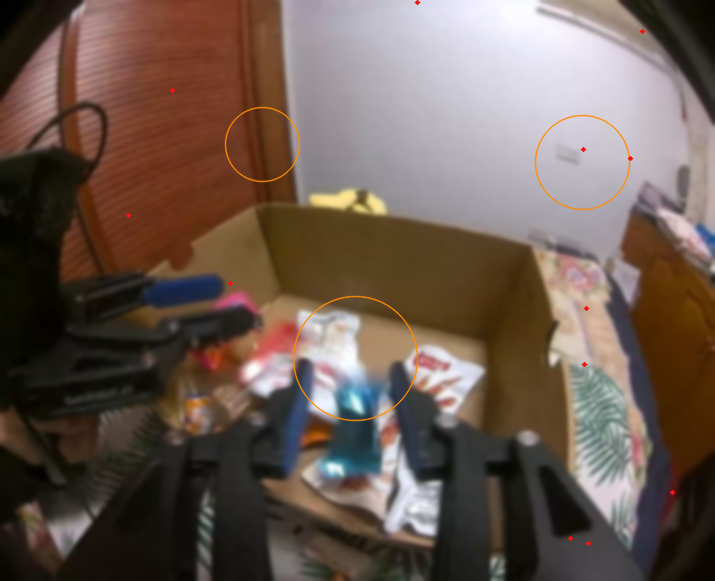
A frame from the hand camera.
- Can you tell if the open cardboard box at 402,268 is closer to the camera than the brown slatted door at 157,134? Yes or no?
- yes
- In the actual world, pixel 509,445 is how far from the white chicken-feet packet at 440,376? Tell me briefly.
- Looks like 17.4 centimeters.
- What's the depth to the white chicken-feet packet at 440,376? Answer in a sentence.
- The camera is 23.2 centimeters from the white chicken-feet packet at 440,376.
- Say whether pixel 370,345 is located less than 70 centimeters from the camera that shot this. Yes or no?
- yes
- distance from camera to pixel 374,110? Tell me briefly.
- Estimated at 153.8 centimeters.
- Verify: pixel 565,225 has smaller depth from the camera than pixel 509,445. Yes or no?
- no
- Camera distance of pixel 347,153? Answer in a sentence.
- It's about 181.9 centimeters away.
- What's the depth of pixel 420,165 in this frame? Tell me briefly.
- 166.4 centimeters or so.
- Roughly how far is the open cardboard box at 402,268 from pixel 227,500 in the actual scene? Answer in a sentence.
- It comes to 25.7 centimeters.
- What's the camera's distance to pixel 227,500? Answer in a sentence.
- The camera is 4.5 centimeters from pixel 227,500.
